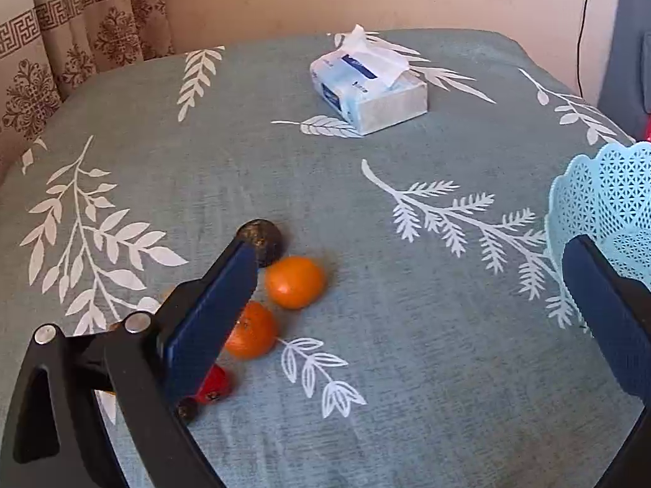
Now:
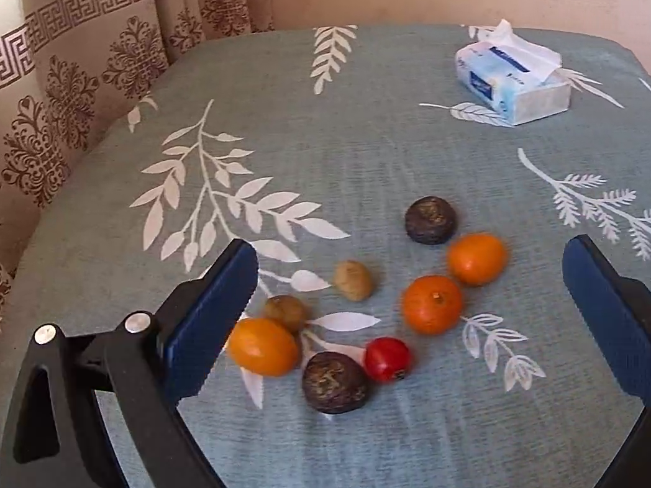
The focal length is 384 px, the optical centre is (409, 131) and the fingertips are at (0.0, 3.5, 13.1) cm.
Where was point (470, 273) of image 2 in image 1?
[285, 297]
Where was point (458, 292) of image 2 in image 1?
[269, 317]
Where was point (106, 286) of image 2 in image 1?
[3, 321]
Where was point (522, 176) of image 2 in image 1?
[362, 189]
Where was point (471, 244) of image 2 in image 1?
[286, 267]
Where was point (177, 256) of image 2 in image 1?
[54, 289]
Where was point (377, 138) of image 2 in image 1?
[223, 162]
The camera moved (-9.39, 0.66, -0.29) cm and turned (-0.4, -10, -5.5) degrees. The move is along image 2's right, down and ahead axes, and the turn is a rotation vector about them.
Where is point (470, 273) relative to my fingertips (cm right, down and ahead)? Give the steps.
Same point in image 1: (285, 297)
Lens distortion: too large to triangulate
Depth: about 24.3 cm
Right of the camera: about 4.1 cm
Down from the camera: about 9.5 cm
Offset = (right, down, depth) - fingertips = (4.1, 9.5, 24.3) - (0.0, 3.5, 13.1) = (4.1, 6.0, 11.2) cm
Would closing now pinch that exact spot? no
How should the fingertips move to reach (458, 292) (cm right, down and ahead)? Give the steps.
Same point in image 1: (269, 317)
Lens distortion: too large to triangulate
Depth: about 22.2 cm
Right of the camera: about 3.0 cm
Down from the camera: about 10.0 cm
Offset = (right, down, depth) - fingertips = (3.0, 10.0, 22.2) - (0.0, 3.5, 13.1) = (3.0, 6.5, 9.1) cm
Would closing now pinch that exact spot? no
